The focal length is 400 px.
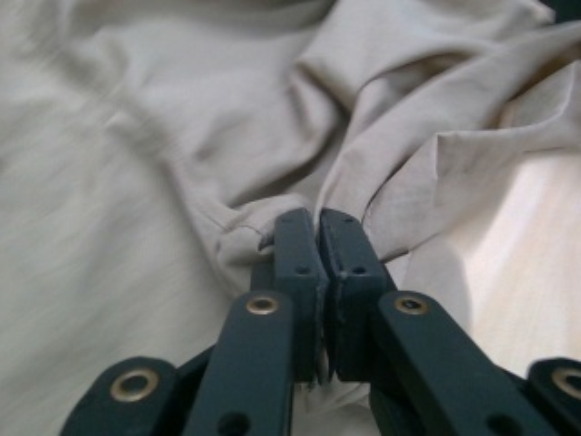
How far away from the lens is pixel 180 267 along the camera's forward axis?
128 millimetres

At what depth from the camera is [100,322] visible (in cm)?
10.6

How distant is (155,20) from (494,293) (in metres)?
0.20

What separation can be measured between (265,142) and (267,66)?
5.0 cm

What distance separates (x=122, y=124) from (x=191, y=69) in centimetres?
4.7

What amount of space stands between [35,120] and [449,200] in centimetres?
16.6

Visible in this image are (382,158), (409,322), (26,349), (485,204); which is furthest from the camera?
(485,204)

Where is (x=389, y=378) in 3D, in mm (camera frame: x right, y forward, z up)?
(18, 74, -30)

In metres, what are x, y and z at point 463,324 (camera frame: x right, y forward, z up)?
(0.061, 0.142, -0.038)

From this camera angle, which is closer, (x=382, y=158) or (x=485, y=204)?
(x=382, y=158)

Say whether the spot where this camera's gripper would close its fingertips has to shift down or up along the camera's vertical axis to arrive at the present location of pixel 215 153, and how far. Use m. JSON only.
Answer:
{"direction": "up", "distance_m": 0.034}

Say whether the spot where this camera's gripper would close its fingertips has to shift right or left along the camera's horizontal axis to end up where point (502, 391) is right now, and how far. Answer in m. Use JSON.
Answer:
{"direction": "right", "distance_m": 0.023}

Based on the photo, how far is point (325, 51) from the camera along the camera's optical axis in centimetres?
18.2

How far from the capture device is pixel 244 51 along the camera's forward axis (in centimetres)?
19.8

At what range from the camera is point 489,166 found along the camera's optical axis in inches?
7.00

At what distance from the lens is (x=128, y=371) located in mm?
60

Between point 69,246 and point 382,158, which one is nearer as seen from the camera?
point 69,246

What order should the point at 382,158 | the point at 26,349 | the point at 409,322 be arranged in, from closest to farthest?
the point at 409,322 < the point at 26,349 < the point at 382,158

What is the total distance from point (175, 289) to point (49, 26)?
130 mm

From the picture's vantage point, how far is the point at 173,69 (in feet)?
0.58

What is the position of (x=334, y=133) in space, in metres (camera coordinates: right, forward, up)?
(0.020, 0.183, 0.039)

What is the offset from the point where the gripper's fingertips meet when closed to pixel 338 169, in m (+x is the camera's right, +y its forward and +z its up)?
(0.012, 0.031, 0.025)

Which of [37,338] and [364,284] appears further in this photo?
[37,338]

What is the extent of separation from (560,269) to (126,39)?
0.22 metres

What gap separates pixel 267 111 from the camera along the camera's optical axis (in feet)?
0.59

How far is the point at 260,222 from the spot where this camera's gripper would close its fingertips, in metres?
0.02

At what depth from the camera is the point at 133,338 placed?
109 millimetres
